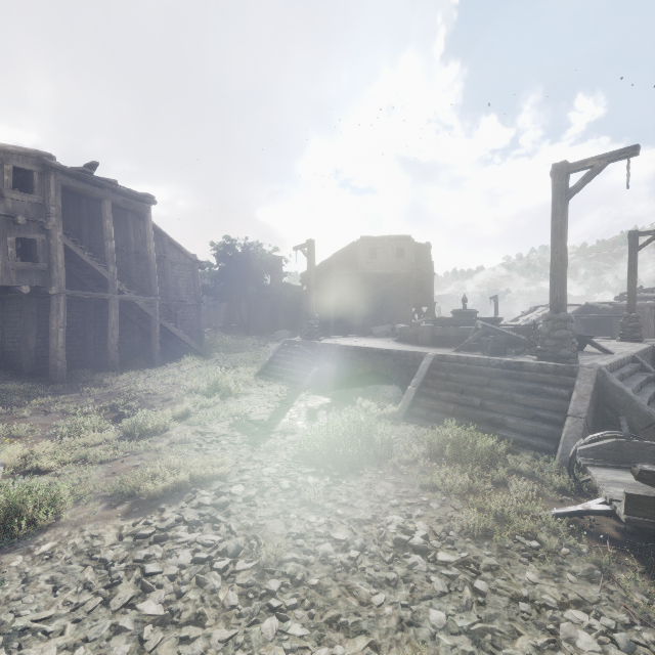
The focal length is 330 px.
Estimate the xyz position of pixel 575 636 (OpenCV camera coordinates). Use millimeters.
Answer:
(2087, 2595, 2754)

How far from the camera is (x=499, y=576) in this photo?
3.40 meters

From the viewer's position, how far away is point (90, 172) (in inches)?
578

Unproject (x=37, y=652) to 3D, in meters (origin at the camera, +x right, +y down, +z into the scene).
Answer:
(-2.36, 2.64, 2.66)

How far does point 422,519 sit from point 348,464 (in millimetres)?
1861

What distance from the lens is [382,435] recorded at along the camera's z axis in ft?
21.5

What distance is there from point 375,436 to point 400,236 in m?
24.8

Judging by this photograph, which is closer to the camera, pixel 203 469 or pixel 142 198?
pixel 203 469

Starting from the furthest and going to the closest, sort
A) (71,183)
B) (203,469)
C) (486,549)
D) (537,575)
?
(71,183) → (203,469) → (486,549) → (537,575)

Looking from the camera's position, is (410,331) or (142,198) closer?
(410,331)

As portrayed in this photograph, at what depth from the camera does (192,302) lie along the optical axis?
2347 centimetres

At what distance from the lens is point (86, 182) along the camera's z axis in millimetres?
15930

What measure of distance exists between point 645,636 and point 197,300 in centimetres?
2471

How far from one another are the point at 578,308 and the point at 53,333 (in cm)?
3373

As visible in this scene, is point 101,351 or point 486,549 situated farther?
point 101,351

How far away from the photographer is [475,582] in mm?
3281

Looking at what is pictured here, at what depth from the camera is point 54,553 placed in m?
3.78

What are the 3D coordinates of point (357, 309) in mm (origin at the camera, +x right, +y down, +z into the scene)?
(2807, -1665, 30453)

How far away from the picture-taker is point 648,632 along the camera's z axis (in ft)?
9.16

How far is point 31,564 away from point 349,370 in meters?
9.62

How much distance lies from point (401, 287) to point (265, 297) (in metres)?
15.4

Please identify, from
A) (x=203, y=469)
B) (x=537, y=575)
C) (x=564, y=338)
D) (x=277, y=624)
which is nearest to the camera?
(x=277, y=624)

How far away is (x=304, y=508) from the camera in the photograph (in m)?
4.64
